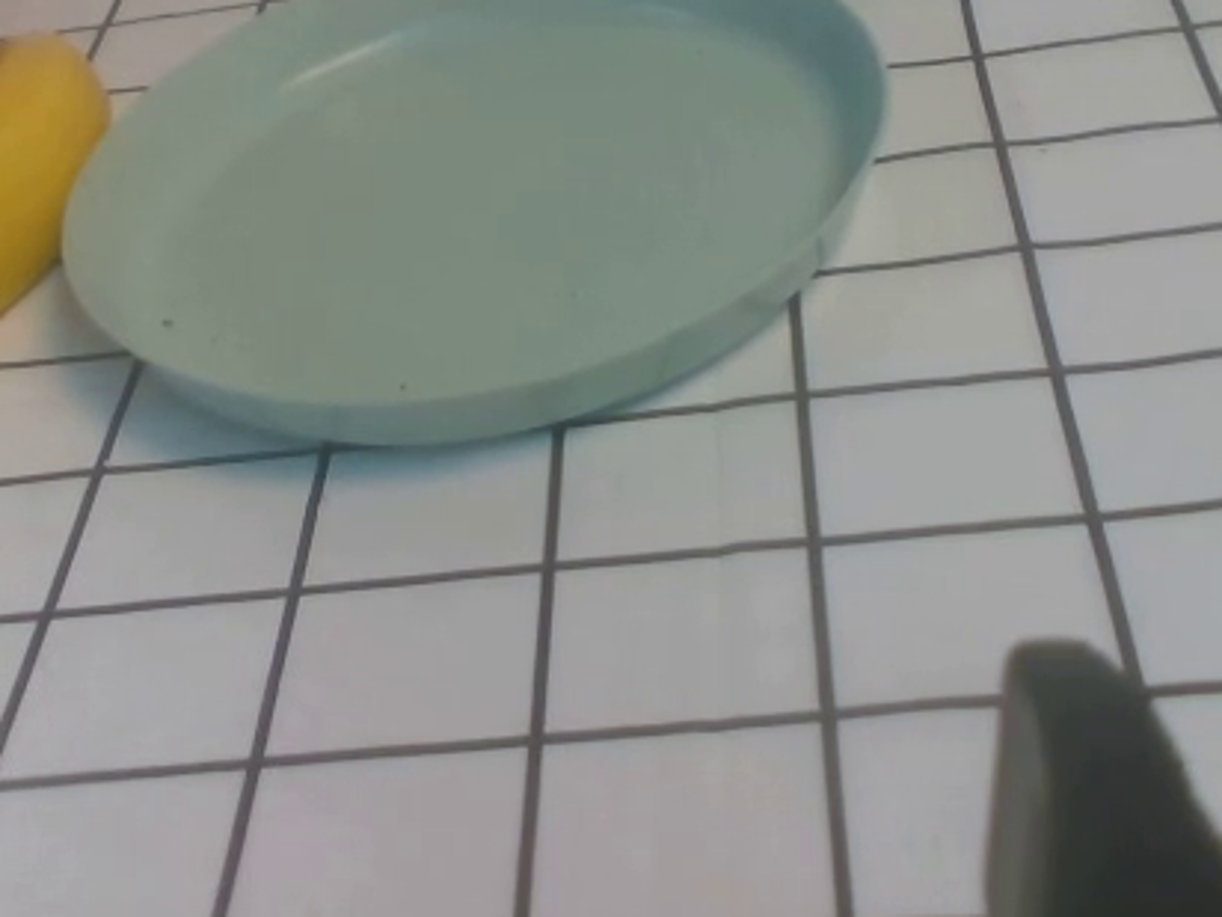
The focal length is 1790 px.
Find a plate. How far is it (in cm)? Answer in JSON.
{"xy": [476, 194], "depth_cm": 43.5}
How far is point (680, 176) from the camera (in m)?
0.42
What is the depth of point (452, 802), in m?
0.30
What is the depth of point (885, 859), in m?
0.28
